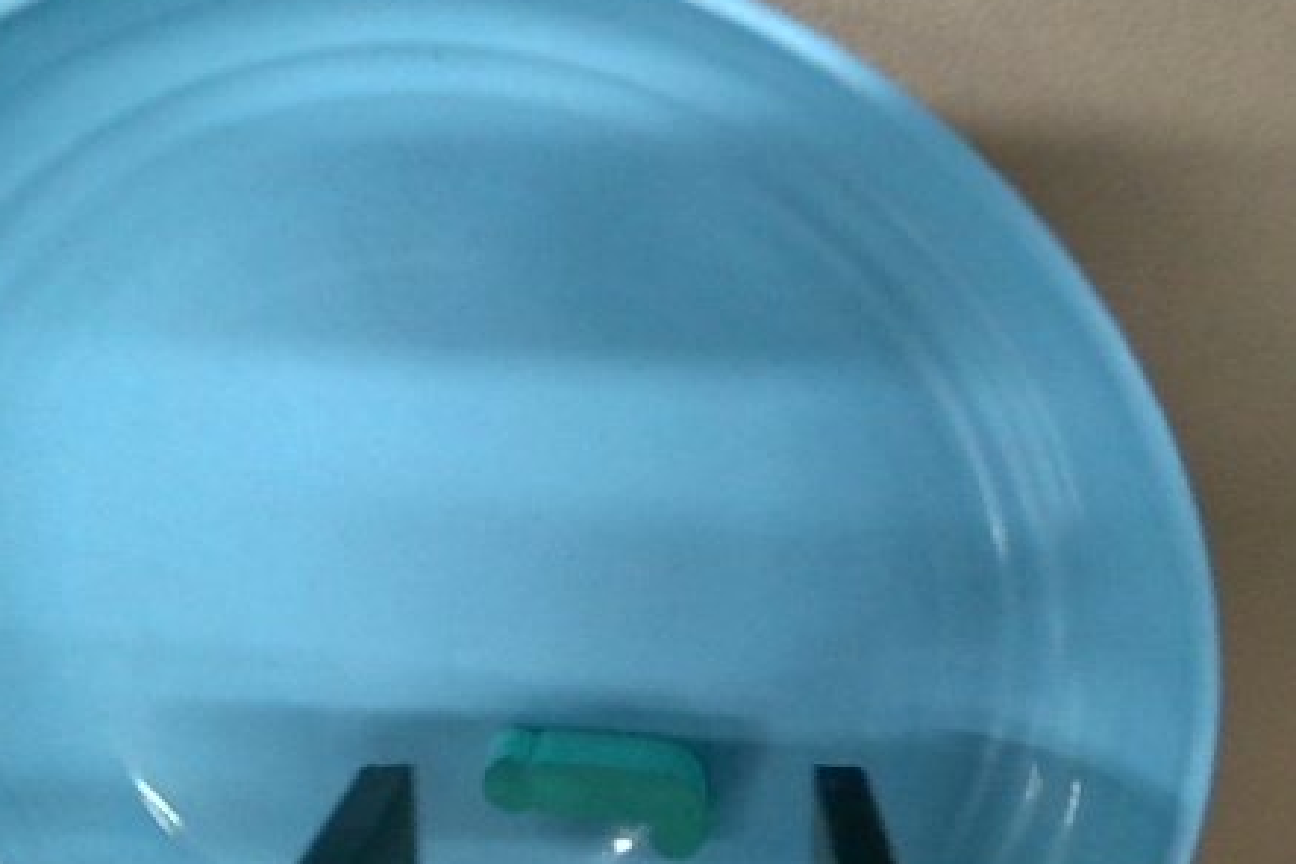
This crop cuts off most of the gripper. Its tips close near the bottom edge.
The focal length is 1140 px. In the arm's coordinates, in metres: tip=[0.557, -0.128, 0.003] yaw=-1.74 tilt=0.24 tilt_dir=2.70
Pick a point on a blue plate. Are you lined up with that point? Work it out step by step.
Blue plate: at (315, 342)
Going straight down, the gripper lands at: (610, 822)
Error right in the image ≈ -0.037 m
Error up in the image ≈ 0.071 m
Image right, in the arm's axes = (cos(yaw), sin(yaw)) = (cos(-1.74), sin(-1.74)) = (-0.168, -0.986)
Image up, in the arm's axes = (-sin(yaw), cos(yaw)) = (0.986, -0.168)
Move = error right × image right + error up × image up = -0.037 × (-0.168, -0.986) + 0.071 × (0.986, -0.168) = (0.076, 0.025) m
Goal = tip + move = (0.557, -0.128) + (0.076, 0.025) = (0.633, -0.103) m
Length of the move = √(0.076² + 0.025²) = 0.080 m
Lined up (within 0.02 m)? 0.080 ≥ 0.02, so no
